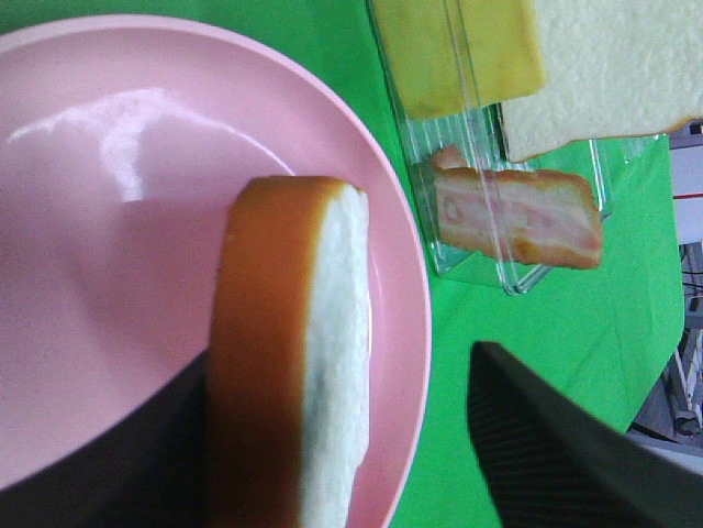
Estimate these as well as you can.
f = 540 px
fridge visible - False
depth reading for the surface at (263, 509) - 84 mm
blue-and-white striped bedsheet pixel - Not in the image
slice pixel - (291, 351)
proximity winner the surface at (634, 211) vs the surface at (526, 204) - The surface at (526, 204)
